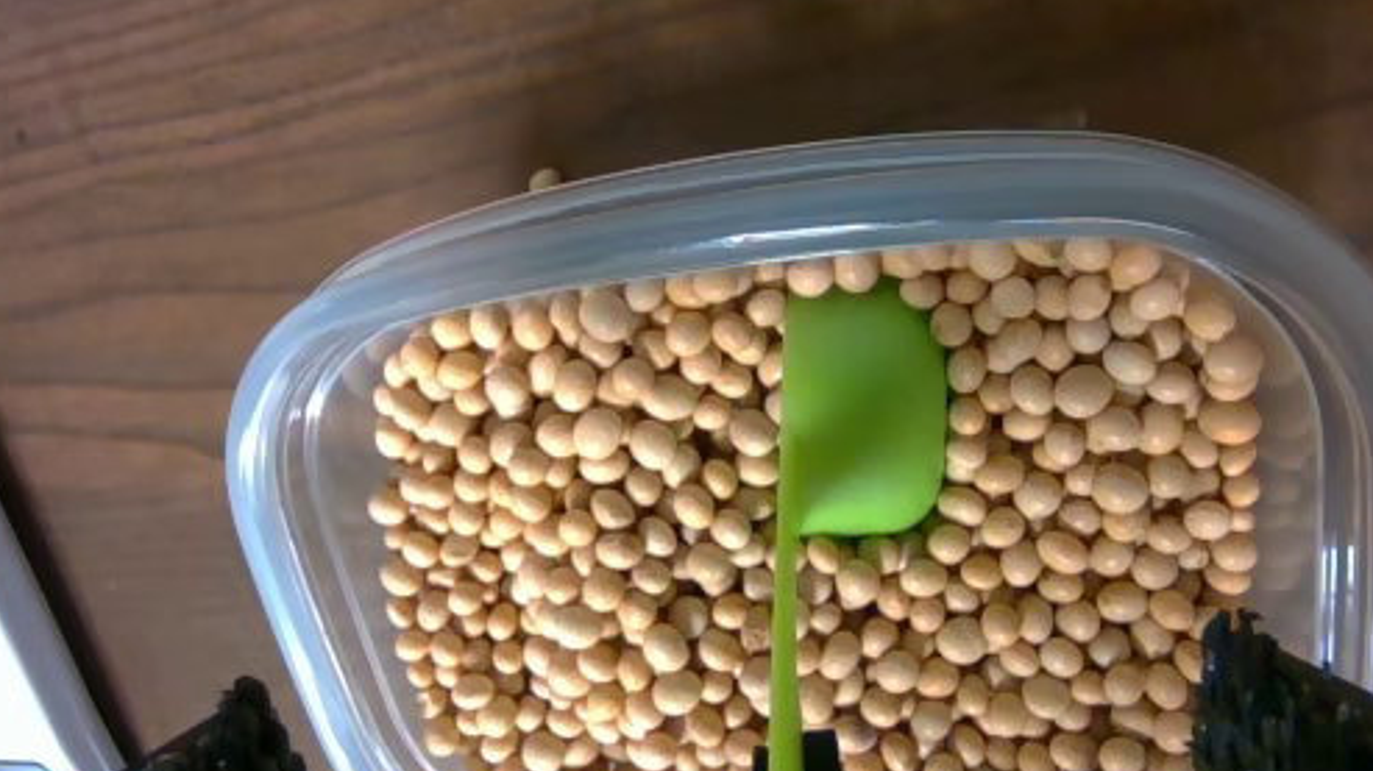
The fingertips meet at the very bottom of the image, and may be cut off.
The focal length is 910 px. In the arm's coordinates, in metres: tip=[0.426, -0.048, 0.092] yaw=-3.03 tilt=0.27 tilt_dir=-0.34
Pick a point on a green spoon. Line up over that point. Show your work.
Green spoon: at (861, 466)
Where the gripper would land: (793, 544)
Error right in the picture: about 0.010 m
Error up in the picture: about 0.016 m
Picture right, in the arm's axes = (cos(yaw), sin(yaw)) = (cos(-3.03), sin(-3.03)) = (-0.994, -0.111)
Picture up, in the arm's axes = (-sin(yaw), cos(yaw)) = (0.111, -0.994)
Move = error right * picture right + error up * picture up = 0.010 * (-0.994, -0.111) + 0.016 * (0.111, -0.994) = (-0.008, -0.017) m
Target = tip + move = (0.426, -0.048) + (-0.008, -0.017) = (0.418, -0.065) m
Distance to move = sqrt((-0.008)^2 + (-0.017)^2) = 0.019 m
Lined up already (within 0.02 m)? 0.019 < 0.02, so yes
